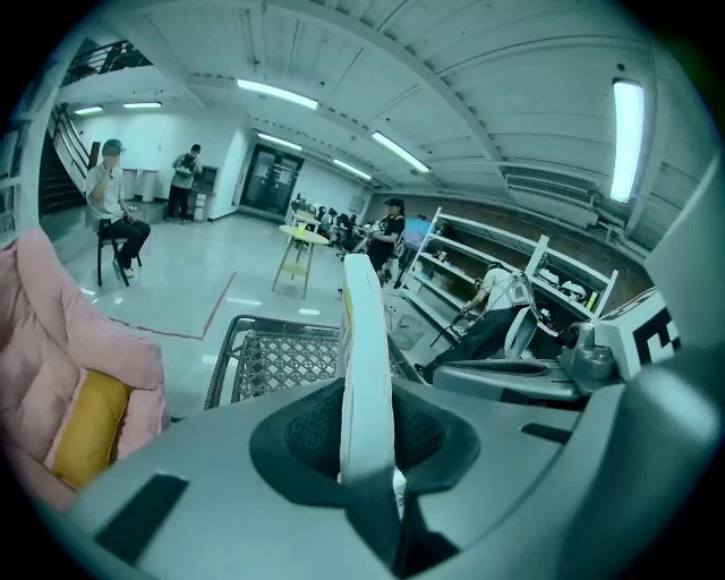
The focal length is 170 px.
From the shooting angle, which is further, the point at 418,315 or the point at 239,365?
the point at 418,315

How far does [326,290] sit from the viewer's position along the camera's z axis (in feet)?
8.207

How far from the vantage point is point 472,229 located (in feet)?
8.712

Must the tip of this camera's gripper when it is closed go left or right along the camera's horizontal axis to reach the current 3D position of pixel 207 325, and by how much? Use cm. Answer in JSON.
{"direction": "left", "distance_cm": 121.3}

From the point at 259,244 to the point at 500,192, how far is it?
488.1cm

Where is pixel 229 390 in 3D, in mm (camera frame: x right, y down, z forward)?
(-772, 576, 787)

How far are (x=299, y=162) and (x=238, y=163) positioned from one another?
2.003m

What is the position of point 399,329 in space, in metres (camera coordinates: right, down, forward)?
(0.432, 0.397, 1.837)

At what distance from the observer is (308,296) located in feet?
7.032

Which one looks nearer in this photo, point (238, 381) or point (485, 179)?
point (238, 381)

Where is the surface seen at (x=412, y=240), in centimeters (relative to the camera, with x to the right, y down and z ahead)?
(122.1, -121.5, 376.5)

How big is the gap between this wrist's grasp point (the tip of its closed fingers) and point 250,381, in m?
0.395

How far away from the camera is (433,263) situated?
3.344m

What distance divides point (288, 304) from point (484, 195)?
161.03 inches

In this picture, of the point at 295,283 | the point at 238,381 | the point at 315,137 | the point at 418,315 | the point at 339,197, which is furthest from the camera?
the point at 339,197

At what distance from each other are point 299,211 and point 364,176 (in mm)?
2712

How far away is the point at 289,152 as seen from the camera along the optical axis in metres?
4.521

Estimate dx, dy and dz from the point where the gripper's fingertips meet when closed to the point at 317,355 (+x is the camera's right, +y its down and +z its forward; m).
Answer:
(-0.143, 0.146, 0.413)

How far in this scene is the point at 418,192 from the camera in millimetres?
4263

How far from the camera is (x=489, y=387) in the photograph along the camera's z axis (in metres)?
0.092

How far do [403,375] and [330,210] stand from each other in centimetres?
562.0

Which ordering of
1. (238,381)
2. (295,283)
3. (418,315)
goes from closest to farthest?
(238,381)
(295,283)
(418,315)

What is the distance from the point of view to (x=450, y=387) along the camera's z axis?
0.372 feet

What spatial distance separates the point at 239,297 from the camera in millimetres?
1546

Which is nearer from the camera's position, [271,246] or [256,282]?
[256,282]

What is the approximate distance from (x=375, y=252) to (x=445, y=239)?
4.808 feet

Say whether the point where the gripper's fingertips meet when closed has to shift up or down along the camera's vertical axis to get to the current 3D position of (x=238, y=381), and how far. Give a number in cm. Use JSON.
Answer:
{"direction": "down", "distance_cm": 15.5}
